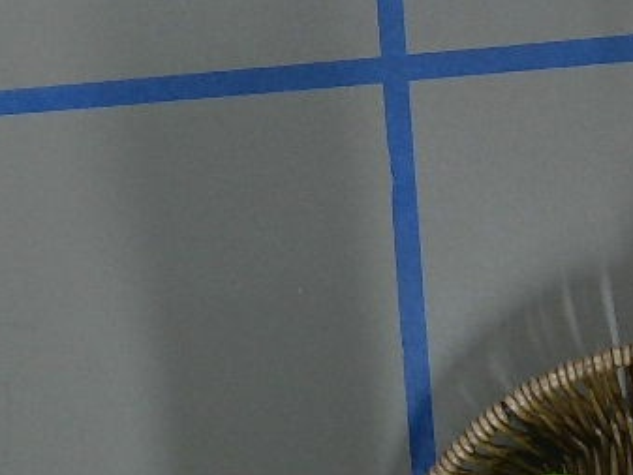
> Would the spot at (x=25, y=278) be more than 10in from the camera in this shot?
A: Yes B: No
A
> Say the depth of the spot at (x=519, y=348).
A: 24in B: 13in
B
> how far apart the spot at (x=511, y=224) and the spot at (x=519, y=348)
A: 1in B: 3in C: 5in D: 2in
D
> What depth would a depth sensor at the camera report for the spot at (x=15, y=177)?
A: 14in B: 8in C: 24in
A
